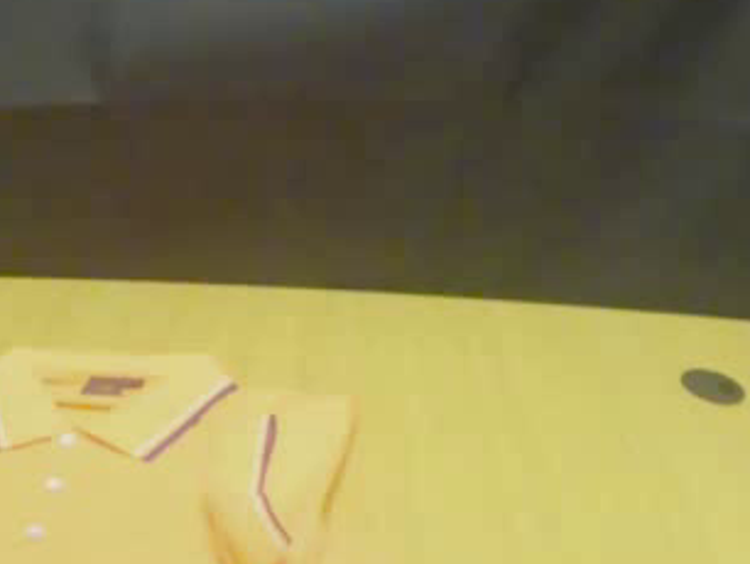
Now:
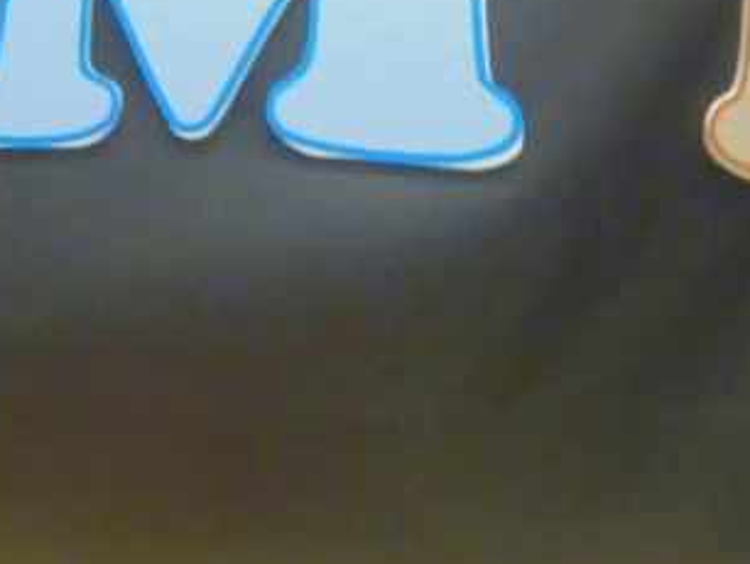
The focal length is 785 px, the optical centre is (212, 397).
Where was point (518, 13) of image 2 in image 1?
out of view
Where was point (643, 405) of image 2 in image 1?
[626, 103]
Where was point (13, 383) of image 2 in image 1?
[147, 100]
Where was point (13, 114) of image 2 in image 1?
out of view
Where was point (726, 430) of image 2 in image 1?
[700, 128]
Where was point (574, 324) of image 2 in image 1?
[561, 40]
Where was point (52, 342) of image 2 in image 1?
[175, 67]
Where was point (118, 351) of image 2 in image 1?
[225, 70]
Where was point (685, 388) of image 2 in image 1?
[658, 92]
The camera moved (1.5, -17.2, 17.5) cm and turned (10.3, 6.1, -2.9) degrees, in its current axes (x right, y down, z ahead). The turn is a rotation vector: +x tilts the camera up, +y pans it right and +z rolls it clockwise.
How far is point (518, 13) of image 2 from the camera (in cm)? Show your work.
Same point in image 1: out of view, so can't triangulate
Estimated depth ≈ 41.5 cm
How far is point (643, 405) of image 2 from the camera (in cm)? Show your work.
Same point in image 1: (626, 103)
Lens distortion: too large to triangulate
Estimated depth ≈ 48.4 cm
